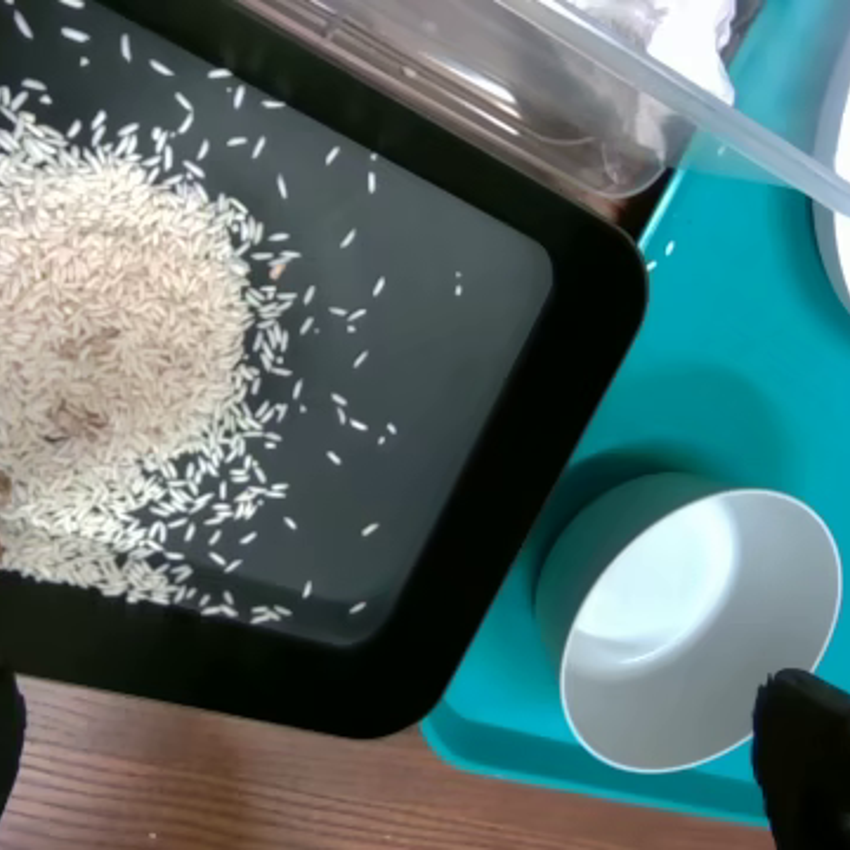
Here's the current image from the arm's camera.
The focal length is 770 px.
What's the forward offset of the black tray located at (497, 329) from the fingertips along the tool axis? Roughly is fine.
19cm
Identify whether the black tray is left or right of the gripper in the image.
Right
